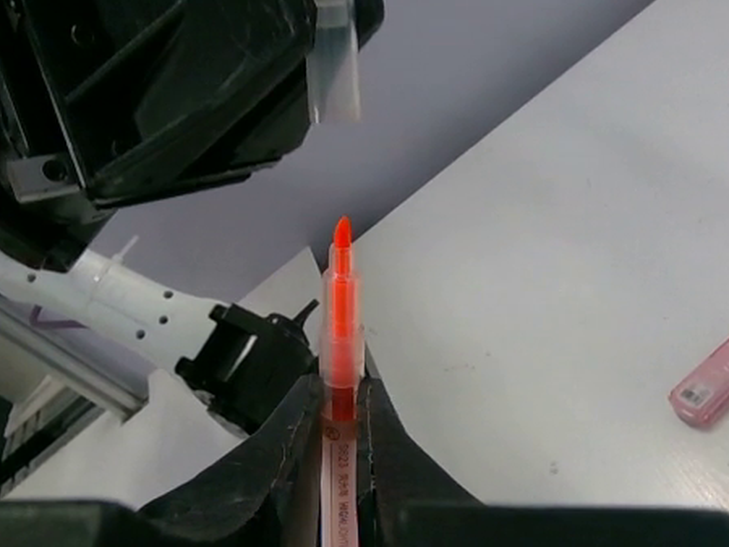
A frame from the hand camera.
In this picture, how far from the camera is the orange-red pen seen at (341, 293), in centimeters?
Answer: 13.3 cm
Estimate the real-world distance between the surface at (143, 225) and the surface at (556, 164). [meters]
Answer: 0.442 m
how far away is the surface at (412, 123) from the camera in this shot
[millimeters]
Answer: 735 mm
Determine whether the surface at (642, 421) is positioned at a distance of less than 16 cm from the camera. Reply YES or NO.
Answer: NO
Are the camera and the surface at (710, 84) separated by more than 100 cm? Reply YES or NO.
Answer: NO
